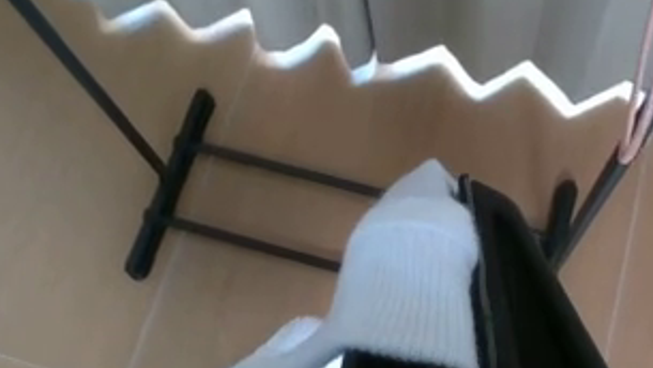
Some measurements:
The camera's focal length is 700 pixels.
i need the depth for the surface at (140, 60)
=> 1567 millimeters
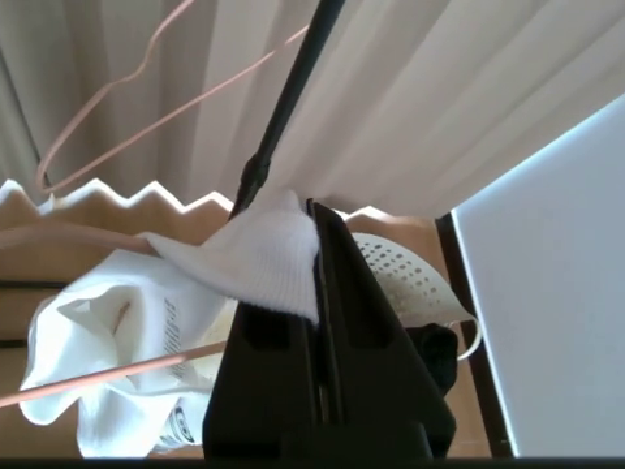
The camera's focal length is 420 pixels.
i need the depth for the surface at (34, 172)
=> 1053 millimeters
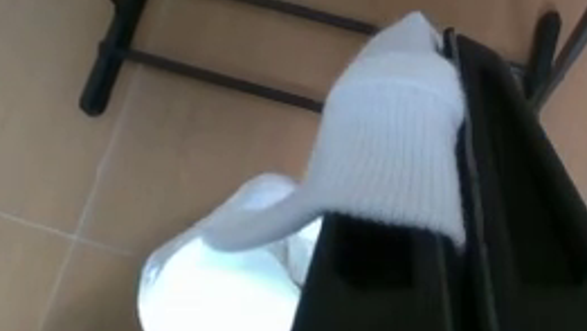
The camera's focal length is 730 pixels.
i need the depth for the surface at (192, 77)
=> 1355 millimeters
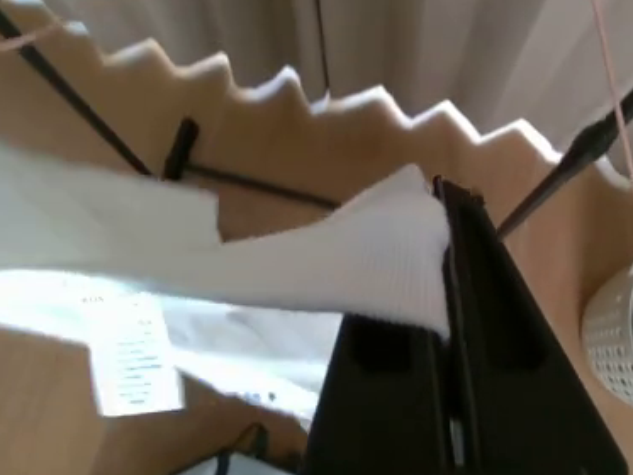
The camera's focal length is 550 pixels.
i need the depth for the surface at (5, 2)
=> 1596 millimeters
